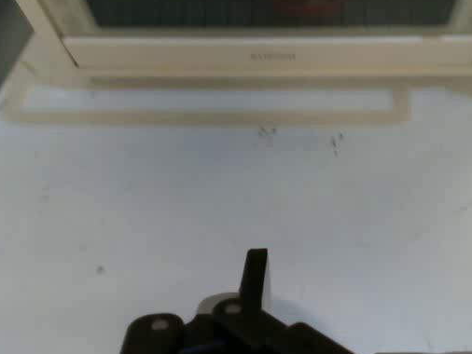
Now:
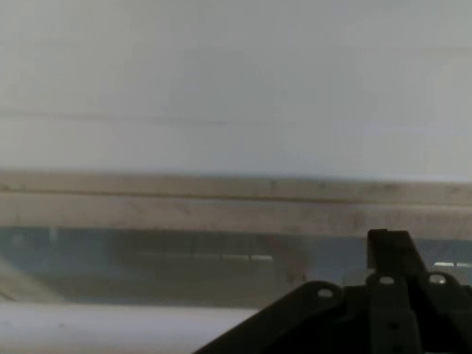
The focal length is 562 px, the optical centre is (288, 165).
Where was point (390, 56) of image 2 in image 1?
out of view
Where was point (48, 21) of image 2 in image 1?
out of view
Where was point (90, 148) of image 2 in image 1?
out of view
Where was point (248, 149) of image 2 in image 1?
out of view
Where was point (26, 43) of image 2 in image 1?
out of view
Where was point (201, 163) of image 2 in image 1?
out of view
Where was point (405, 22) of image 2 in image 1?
out of view
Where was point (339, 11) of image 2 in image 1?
out of view
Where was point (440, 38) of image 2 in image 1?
out of view
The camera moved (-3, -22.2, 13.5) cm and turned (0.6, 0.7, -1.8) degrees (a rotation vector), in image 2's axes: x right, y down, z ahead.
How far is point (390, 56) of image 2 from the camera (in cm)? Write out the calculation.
Match in image 1: out of view, so can't triangulate
Depth by eye ≈ 21.4 cm
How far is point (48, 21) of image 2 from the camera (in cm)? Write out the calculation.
Match in image 1: out of view, so can't triangulate
Depth by eye ≈ 21.9 cm
